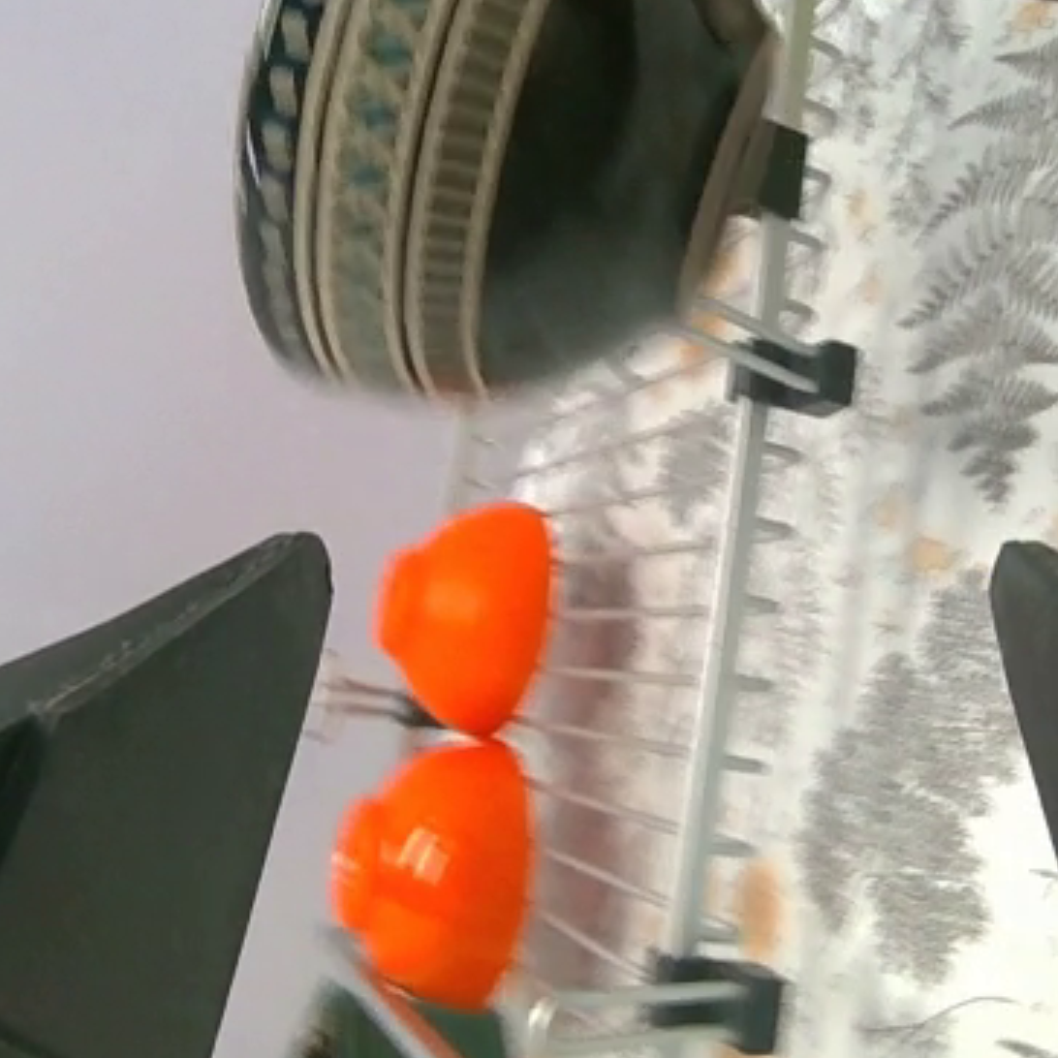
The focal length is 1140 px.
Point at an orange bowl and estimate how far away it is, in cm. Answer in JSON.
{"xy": [463, 611], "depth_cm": 49.2}
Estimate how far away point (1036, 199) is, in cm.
35.4
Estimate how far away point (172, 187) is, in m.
0.619
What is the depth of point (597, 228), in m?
0.164
